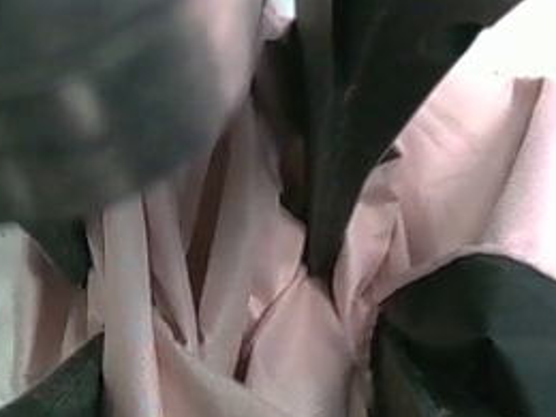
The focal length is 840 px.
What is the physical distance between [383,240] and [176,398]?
62mm

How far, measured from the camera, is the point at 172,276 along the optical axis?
0.462ft

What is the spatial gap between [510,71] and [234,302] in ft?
0.381

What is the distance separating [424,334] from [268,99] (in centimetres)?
5.4

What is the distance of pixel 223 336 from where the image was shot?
0.468ft

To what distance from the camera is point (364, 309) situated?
0.528 ft

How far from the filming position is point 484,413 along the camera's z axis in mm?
95

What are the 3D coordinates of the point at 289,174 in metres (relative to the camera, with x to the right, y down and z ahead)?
(0.002, -0.006, 0.156)

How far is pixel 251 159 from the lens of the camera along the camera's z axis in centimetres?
15.1

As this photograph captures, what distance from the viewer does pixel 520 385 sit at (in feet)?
0.327

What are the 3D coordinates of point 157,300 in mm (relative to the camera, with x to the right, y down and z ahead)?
(-20, 15, 138)

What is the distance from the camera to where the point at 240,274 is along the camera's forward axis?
0.148 metres

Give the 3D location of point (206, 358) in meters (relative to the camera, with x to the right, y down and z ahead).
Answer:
(-0.012, 0.025, 0.139)

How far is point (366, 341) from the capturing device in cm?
15.6

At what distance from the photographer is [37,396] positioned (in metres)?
0.099
